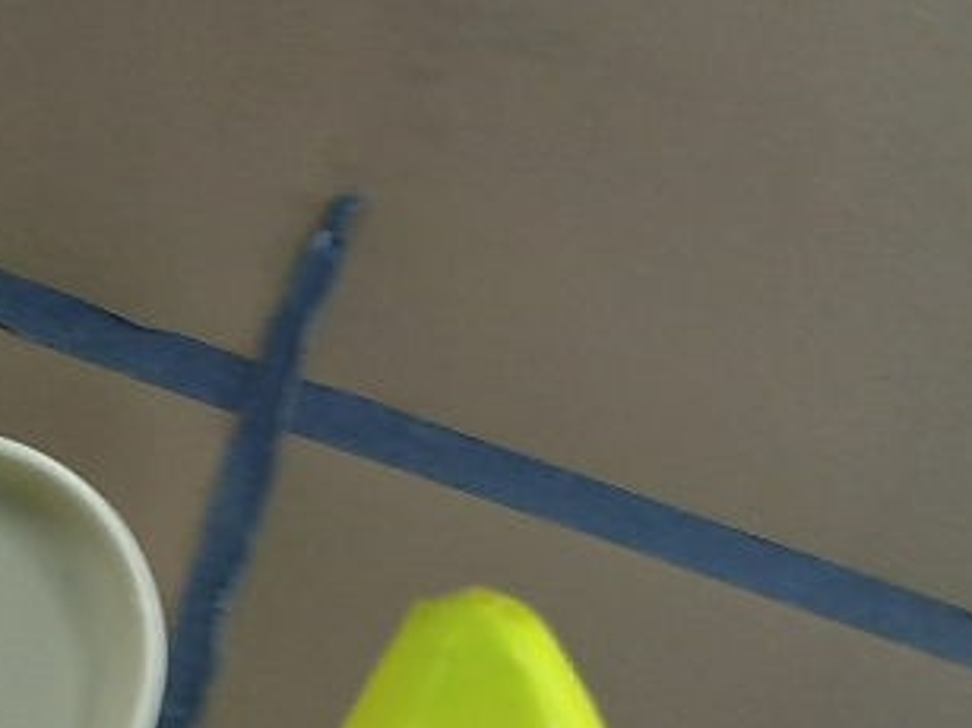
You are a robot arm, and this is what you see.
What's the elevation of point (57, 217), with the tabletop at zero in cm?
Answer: 0.0 centimeters
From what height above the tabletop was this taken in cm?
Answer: 25.5 centimeters
